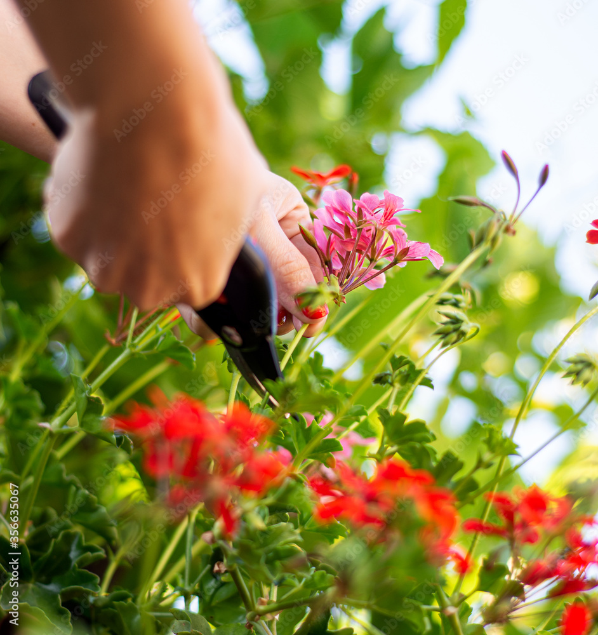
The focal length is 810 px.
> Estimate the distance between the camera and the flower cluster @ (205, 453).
The depth is 31.6cm.
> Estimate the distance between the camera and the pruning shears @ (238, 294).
The depth is 34.5cm.
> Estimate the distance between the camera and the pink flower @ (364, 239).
The depth is 40.7cm.
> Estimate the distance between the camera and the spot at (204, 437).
The depth is 31.1cm.
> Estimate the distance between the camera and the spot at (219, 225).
The depth is 28.7cm.
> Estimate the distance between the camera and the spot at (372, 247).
The depth is 39.7cm.
